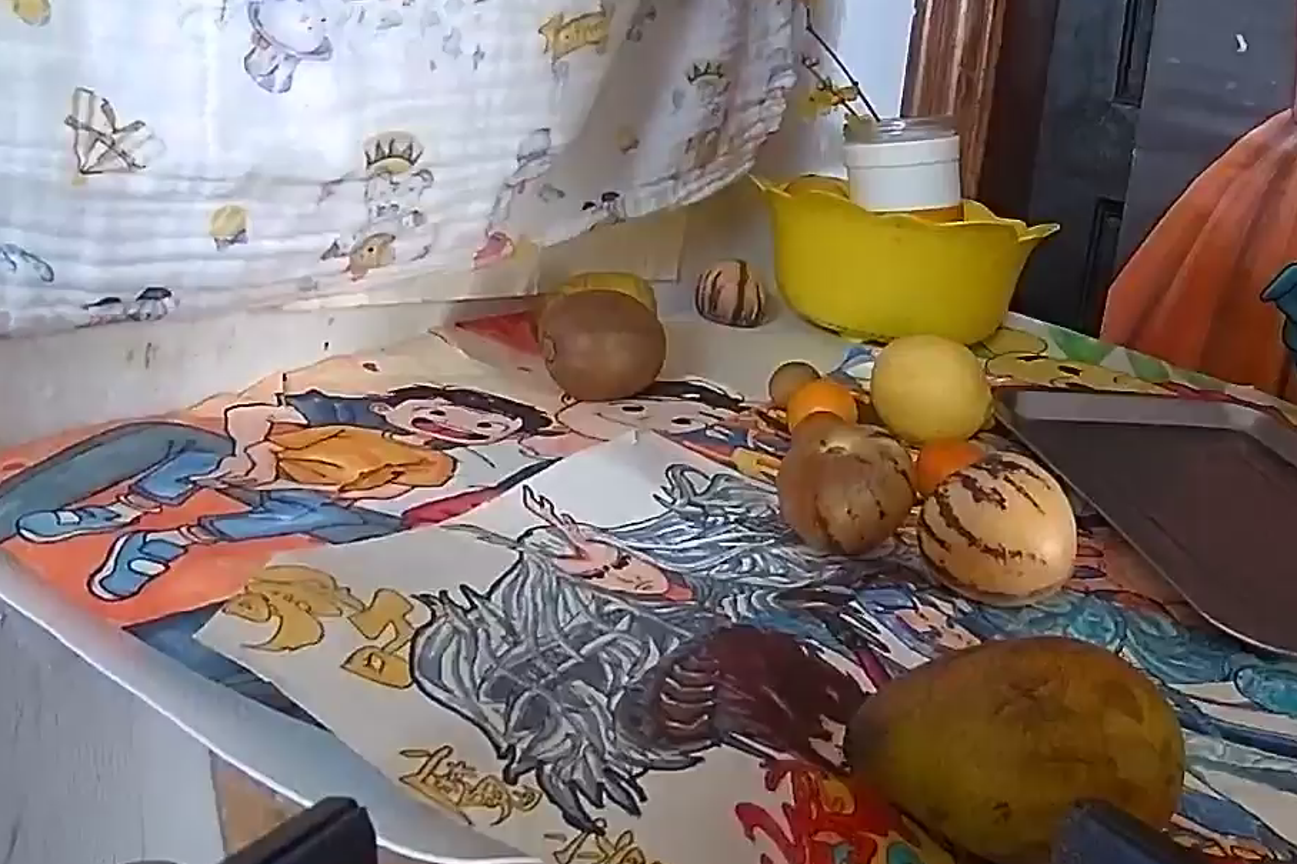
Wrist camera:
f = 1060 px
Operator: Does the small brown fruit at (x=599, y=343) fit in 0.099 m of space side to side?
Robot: yes
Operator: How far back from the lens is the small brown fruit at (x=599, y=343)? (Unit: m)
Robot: Its depth is about 0.502 m.
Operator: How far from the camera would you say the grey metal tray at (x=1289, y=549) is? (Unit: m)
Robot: It's 0.444 m away.
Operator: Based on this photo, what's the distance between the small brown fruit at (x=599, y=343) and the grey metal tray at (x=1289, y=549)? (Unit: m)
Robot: approx 0.344 m
